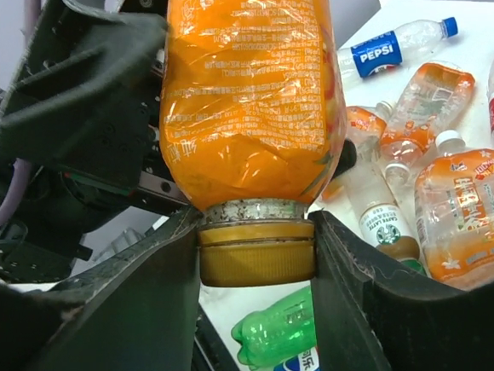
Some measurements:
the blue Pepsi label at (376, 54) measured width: 7.5 cm.
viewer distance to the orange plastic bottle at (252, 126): 11.2 cm.
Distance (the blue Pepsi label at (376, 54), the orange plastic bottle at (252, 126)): 58.0 cm.
